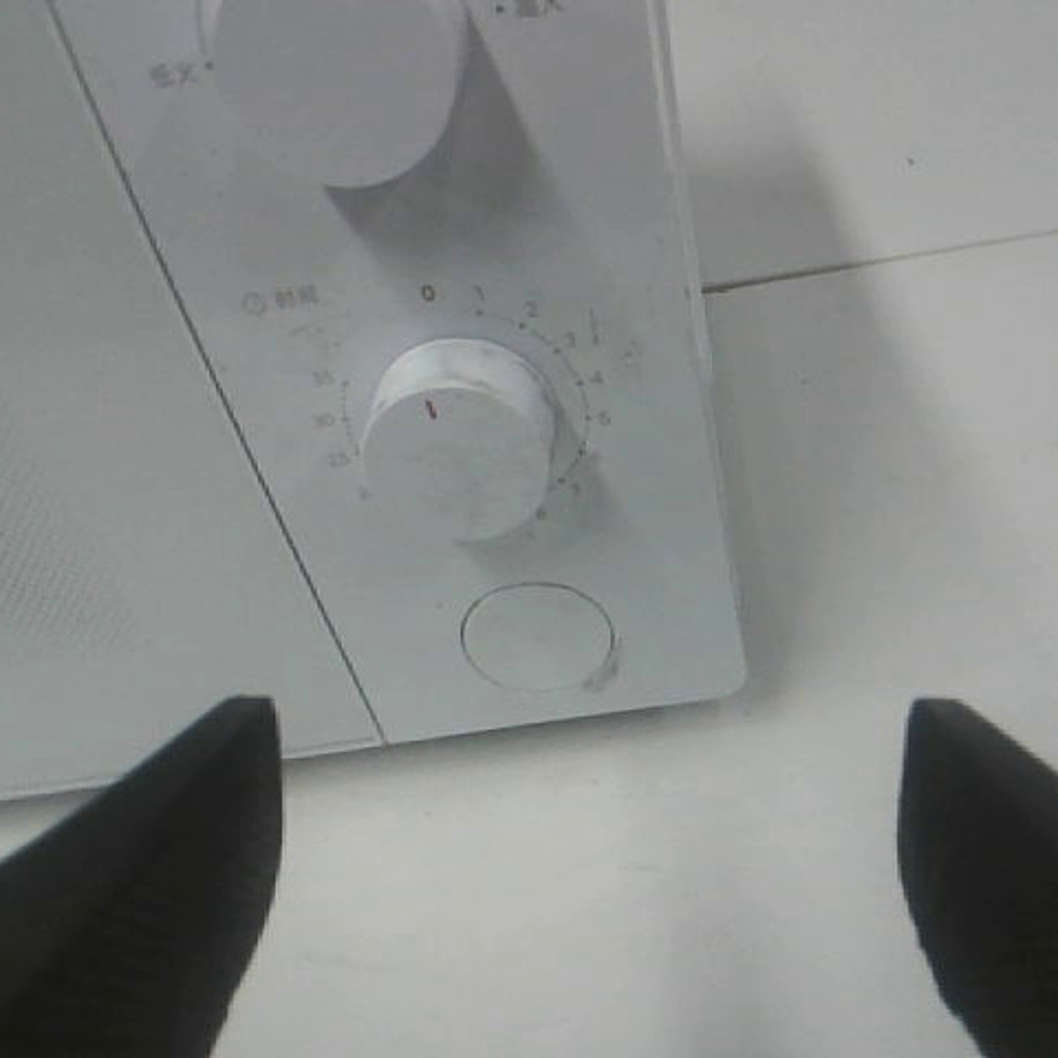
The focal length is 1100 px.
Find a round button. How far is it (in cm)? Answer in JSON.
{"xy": [536, 638], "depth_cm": 25.7}
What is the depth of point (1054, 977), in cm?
8.9
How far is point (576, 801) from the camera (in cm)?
27.6
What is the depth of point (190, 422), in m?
0.22
